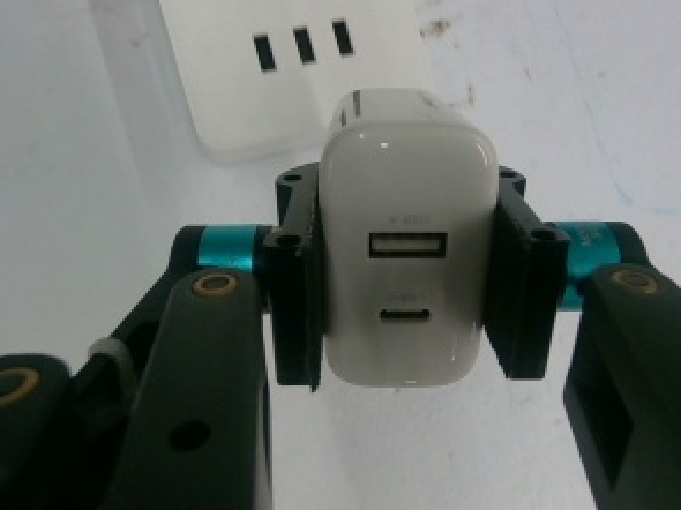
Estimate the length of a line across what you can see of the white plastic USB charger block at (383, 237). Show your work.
Actual size ≈ 3.1 cm
Edges: (326, 237), (488, 237)
Apparent size = 488 − 326 = 162 px
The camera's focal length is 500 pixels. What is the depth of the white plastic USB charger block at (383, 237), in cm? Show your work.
Distance from the camera = focal length × actual size ÷ apparent size = 500 × 3.1 ÷ 162 = 9.6 cm
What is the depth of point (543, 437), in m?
0.226
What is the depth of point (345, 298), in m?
0.100
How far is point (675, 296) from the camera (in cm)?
7.2
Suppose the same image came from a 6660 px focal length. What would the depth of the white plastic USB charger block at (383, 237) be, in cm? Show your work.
Distance from the camera = focal length × actual size ÷ apparent size = 6660 × 3.1 ÷ 162 = 127.4 cm
